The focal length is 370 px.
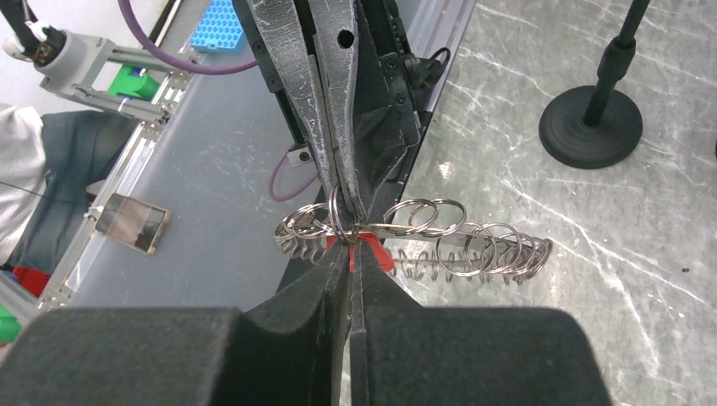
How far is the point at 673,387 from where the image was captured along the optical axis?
34.8 centimetres

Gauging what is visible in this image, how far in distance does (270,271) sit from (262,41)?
1.309 feet

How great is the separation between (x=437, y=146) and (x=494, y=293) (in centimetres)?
20.9

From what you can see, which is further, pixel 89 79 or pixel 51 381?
pixel 89 79

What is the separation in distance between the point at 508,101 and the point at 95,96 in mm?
838

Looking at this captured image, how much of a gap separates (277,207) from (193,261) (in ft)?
0.542

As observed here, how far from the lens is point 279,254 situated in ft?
1.747

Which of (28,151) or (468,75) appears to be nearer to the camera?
(468,75)

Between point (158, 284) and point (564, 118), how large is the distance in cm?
64.2

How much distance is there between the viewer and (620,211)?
1.351 ft

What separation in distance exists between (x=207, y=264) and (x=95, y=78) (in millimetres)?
573

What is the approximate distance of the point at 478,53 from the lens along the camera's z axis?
54.1 cm

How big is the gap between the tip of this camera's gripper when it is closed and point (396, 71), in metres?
0.098

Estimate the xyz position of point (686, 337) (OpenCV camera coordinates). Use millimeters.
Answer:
(316, 133, 357)

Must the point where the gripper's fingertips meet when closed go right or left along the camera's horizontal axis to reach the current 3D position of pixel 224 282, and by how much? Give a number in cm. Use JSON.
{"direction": "left", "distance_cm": 20.5}

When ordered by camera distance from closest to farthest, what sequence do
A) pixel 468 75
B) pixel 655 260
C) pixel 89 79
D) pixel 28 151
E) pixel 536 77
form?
pixel 655 260 < pixel 536 77 < pixel 468 75 < pixel 89 79 < pixel 28 151

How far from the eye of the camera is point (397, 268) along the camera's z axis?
0.474m

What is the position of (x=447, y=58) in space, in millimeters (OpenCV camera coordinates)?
(118, -203, 521)

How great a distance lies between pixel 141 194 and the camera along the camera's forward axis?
0.673 meters

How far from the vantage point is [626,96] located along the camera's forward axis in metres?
0.435

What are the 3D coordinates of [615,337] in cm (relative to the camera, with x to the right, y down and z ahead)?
(25.8, 14.1, 37.5)

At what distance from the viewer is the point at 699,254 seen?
0.375 meters

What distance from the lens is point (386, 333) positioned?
32 mm

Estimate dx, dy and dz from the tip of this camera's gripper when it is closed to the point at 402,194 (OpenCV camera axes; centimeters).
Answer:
(5.8, -2.8, 35.9)

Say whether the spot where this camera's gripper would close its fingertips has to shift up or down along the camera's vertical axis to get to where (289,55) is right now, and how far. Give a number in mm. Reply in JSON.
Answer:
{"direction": "up", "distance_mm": 84}

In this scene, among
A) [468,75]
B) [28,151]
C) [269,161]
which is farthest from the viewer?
[28,151]

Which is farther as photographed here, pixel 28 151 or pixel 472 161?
pixel 28 151
